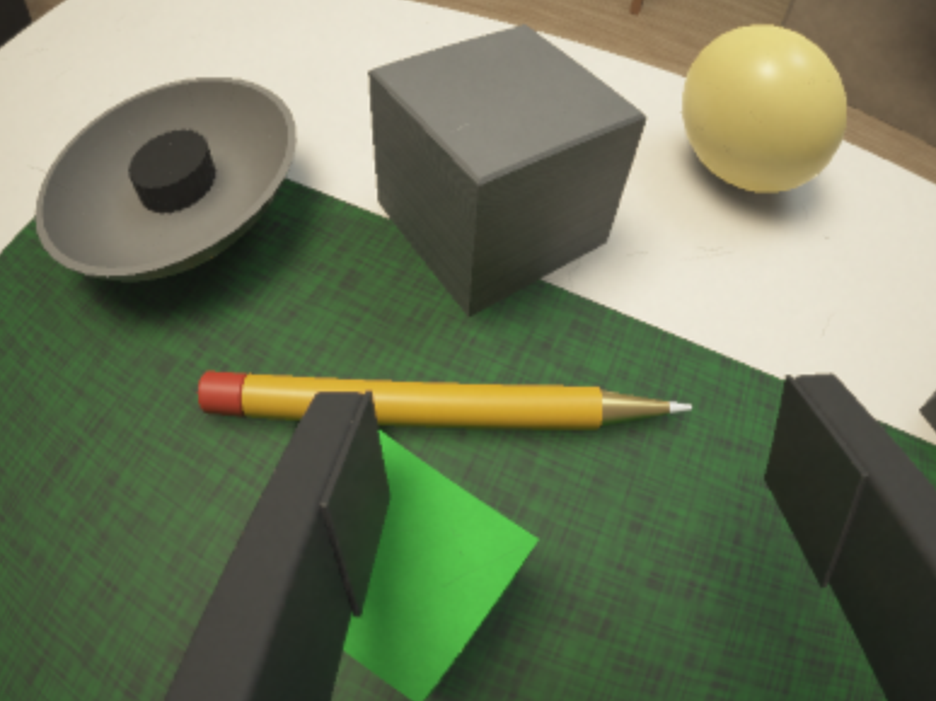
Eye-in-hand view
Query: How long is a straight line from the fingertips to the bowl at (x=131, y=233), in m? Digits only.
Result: 0.178
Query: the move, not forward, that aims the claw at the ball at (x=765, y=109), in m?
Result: 0.074 right, 0.050 up
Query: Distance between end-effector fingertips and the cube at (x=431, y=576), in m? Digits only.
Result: 0.039
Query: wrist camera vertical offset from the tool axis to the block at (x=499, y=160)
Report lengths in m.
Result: 0.038 up
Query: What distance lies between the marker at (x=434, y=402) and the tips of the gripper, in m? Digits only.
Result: 0.063
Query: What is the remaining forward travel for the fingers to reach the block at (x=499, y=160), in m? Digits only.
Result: 0.061
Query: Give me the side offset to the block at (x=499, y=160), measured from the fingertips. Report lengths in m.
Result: 0.015 left
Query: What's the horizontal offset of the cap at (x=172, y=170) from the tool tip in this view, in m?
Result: 0.131 left
